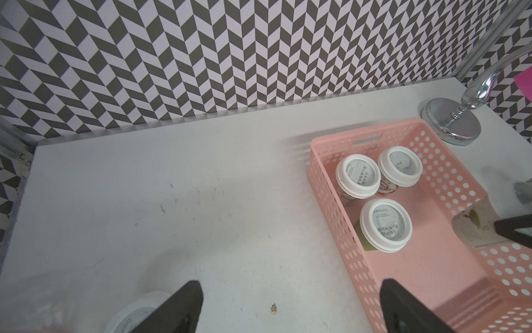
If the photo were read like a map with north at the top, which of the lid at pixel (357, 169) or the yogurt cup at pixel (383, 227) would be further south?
the yogurt cup

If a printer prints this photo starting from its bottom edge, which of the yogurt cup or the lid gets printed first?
the yogurt cup

